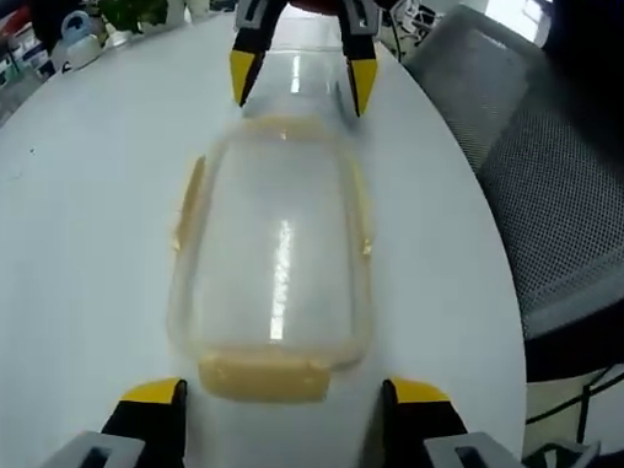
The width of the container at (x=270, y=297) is 119 mm.
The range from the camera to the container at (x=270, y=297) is 142 mm.
